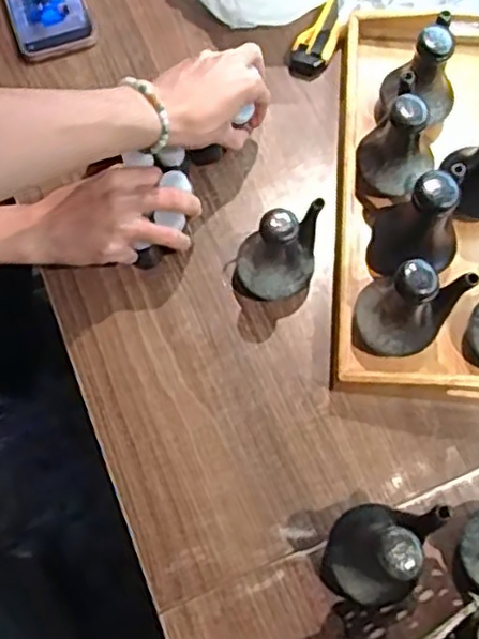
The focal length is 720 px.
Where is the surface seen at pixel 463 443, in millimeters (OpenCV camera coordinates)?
(181, 100, 594)

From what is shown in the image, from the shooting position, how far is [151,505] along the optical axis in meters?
0.58

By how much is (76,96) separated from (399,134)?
0.27 metres

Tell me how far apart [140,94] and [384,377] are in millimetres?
289

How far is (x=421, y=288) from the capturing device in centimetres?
53.3

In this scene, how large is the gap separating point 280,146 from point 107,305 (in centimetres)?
23.1

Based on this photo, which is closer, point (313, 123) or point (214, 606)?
point (214, 606)

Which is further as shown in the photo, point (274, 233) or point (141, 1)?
point (141, 1)

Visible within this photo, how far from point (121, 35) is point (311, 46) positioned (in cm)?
19.8

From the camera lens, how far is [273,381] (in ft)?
2.00

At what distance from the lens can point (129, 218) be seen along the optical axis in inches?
22.62

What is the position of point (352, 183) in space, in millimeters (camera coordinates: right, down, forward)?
(102, -124, 649)

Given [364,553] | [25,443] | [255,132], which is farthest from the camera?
[25,443]

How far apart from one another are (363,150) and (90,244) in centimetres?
26.2

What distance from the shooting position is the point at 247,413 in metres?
0.60

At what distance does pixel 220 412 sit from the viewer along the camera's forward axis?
604 millimetres

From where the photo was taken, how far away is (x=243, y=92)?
0.58 metres

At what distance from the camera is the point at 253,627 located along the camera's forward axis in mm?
548

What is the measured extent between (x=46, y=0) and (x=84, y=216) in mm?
313

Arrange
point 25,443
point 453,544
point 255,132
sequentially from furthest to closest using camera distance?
1. point 25,443
2. point 255,132
3. point 453,544

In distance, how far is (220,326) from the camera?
0.63m

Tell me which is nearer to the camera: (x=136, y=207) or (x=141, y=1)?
(x=136, y=207)

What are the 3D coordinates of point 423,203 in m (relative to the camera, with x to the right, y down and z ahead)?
(0.140, -0.088, 0.545)
